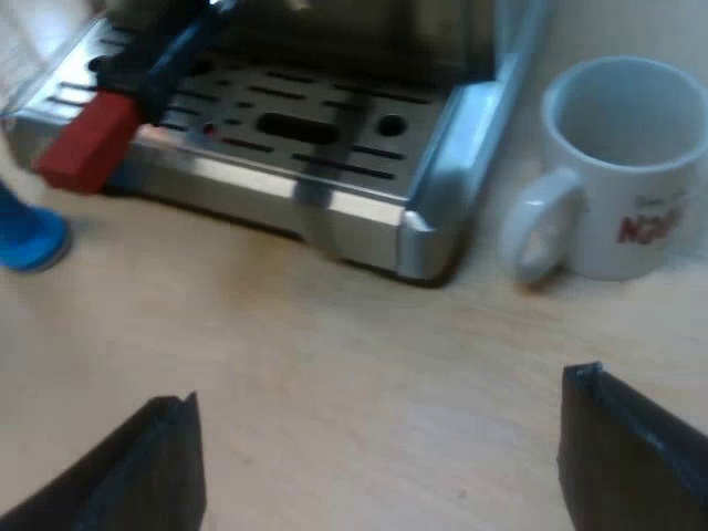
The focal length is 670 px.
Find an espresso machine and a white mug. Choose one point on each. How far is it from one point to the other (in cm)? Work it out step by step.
Espresso machine: pixel (337, 124), depth ~ 41.6 cm
White mug: pixel (625, 118), depth ~ 38.5 cm
Offset in the image plane ~ 16.4 cm
Depth offset = 41.6 - 38.5 = 3.1 cm
Straight-line distance = sqrt(offset in the image plane**2 + depth offset**2) = sqrt(16.4**2 + 3.1**2) = 16.7 cm
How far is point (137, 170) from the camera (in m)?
0.438
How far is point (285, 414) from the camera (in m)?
0.377
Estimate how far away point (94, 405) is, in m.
0.395
